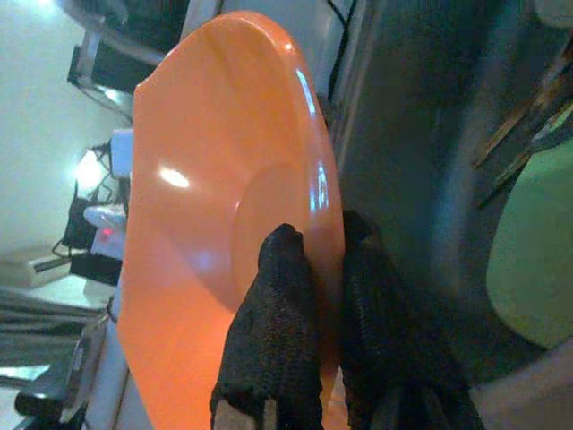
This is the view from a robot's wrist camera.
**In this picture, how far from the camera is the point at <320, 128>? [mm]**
85

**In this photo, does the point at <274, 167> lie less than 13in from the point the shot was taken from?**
Yes

